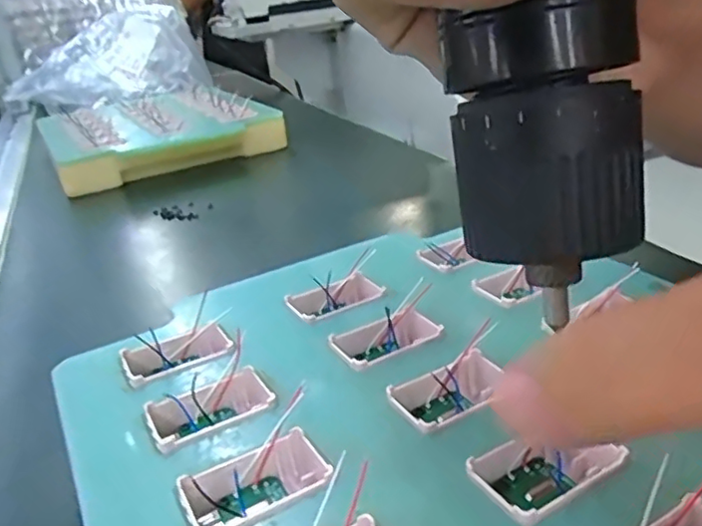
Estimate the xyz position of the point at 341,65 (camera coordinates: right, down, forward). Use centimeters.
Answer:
(-1.2, -24.4, 75.7)

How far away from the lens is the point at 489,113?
10.6cm

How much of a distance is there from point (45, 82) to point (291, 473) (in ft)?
2.341

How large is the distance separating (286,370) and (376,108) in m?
0.529

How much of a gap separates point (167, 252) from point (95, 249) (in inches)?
2.56

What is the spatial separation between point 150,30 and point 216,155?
1.022 feet

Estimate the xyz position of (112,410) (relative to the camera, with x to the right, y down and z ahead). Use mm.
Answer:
(-65, 40, 167)

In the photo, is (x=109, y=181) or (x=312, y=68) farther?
(x=312, y=68)

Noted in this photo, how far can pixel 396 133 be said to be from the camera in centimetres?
65.1

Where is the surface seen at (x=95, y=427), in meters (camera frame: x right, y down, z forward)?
(-0.068, 0.044, 0.163)

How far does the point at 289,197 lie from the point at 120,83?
26.9cm

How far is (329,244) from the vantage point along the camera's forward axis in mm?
621

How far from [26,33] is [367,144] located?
1.868 ft

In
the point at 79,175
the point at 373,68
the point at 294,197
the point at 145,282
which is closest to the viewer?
the point at 79,175

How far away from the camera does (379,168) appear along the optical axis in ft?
2.079

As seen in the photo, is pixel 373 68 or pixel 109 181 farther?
pixel 373 68

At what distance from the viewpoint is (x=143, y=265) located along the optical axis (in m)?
0.515

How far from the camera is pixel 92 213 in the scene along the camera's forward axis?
46.0cm

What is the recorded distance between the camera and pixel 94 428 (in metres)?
0.163

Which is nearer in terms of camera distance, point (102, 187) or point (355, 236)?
point (102, 187)

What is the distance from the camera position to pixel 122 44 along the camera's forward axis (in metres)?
0.712

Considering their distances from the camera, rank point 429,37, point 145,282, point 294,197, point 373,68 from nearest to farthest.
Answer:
point 429,37 < point 145,282 < point 294,197 < point 373,68

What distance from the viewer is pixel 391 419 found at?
0.495 feet
